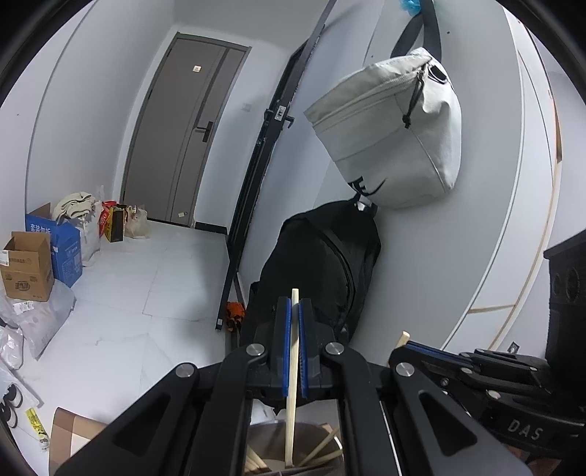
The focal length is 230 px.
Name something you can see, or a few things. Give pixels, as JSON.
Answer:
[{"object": "pale wooden chopstick", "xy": [292, 385]}]

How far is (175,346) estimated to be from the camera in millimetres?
800

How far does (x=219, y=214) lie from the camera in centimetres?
224.6

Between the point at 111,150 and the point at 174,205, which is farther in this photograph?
the point at 174,205

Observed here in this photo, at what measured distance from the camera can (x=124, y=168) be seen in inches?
65.23

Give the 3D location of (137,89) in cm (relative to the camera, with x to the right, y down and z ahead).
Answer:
(-145.3, -150.5, 132.8)

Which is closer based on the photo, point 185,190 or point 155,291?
point 155,291

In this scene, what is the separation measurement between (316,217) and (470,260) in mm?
269

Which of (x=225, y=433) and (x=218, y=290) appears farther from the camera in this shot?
(x=218, y=290)

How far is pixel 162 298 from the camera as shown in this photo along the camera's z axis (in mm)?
1039

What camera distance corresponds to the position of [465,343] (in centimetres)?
32.9

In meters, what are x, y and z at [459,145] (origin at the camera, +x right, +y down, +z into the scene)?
(0.237, -0.149, 0.231)

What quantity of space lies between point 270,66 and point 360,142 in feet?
7.523

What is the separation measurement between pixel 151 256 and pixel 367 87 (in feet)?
5.244

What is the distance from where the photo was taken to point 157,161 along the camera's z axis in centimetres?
180.7

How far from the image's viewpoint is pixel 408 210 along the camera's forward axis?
13.99 inches

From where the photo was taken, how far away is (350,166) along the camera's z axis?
0.286 meters

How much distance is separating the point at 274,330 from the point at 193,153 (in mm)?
2270
